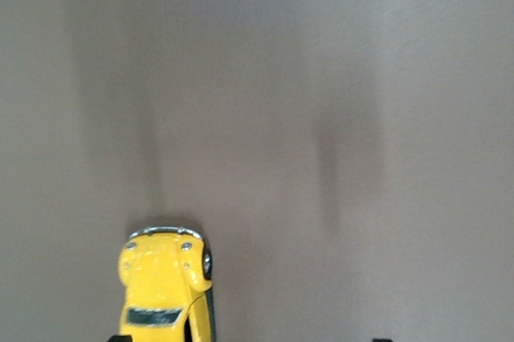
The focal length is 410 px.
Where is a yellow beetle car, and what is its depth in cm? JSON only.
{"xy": [165, 268], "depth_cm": 20.4}
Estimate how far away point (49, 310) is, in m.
0.239
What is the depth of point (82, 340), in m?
0.241
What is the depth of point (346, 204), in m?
0.211
